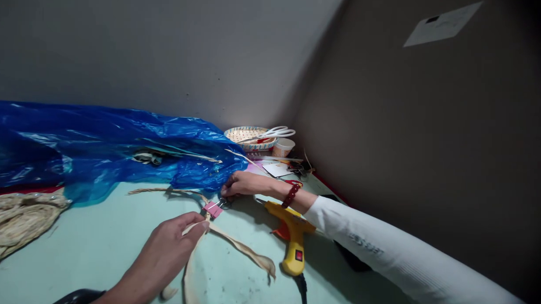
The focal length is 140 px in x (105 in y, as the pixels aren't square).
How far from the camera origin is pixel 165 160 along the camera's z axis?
14.47 inches

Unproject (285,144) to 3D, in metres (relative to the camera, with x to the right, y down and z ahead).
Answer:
(0.047, -0.034, 0.440)

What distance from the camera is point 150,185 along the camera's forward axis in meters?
0.265

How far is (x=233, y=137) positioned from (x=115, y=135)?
0.939ft

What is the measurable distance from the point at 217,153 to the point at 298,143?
29.3 cm

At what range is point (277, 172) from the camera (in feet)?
1.335

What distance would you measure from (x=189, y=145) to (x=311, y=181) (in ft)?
1.244

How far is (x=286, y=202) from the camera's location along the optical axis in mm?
204

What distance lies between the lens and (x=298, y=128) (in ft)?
1.642

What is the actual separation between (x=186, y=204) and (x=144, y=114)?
27.6cm

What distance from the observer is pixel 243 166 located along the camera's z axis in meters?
0.304

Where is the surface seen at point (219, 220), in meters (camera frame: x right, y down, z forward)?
(-0.094, 0.168, 0.244)

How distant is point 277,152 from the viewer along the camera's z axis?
1.520 ft

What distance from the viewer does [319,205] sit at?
19.4 cm

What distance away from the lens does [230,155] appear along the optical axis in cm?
35.4

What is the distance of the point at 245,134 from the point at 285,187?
1.099 feet

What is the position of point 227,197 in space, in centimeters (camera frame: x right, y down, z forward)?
(-9.0, 12.7, 27.7)

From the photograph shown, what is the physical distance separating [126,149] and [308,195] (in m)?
0.392
